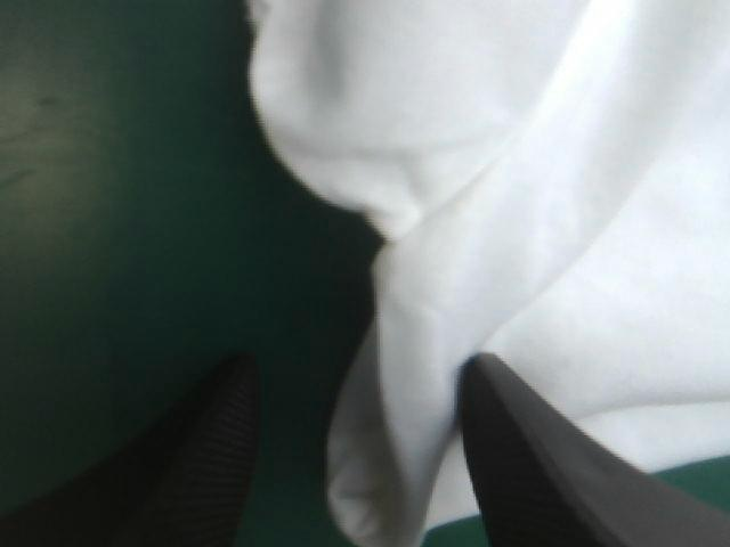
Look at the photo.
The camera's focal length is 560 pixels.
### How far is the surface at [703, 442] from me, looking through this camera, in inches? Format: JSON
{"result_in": 5.2}

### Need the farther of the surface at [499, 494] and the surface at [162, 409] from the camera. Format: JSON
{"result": "surface at [162, 409]"}

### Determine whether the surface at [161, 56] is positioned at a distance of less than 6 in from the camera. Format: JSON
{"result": true}

